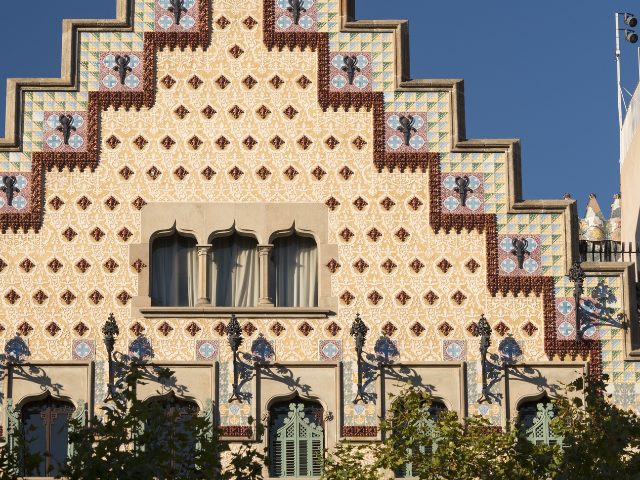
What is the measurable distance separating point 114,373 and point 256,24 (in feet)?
22.8

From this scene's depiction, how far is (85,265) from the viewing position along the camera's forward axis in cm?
3335

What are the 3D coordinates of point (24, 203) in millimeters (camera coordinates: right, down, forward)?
(-5156, -636, 33628)

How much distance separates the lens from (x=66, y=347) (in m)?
32.9

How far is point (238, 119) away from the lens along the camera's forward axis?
34275 mm

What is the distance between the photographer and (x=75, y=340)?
1296 inches

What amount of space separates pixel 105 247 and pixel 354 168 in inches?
180

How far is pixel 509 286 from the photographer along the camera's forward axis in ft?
110

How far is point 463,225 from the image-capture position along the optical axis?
1330 inches

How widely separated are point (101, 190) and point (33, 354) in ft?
10.4

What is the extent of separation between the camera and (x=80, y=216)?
33672 mm

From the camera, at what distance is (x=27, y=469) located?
23258mm

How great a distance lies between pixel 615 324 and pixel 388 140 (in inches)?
199

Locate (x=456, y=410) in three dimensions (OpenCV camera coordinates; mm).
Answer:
(2292, 2849, 32657)

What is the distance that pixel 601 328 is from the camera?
33.4 metres

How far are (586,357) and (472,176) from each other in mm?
3715

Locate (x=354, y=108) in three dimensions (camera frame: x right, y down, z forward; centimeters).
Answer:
(61, -233, 3435)

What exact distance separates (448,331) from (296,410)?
293cm
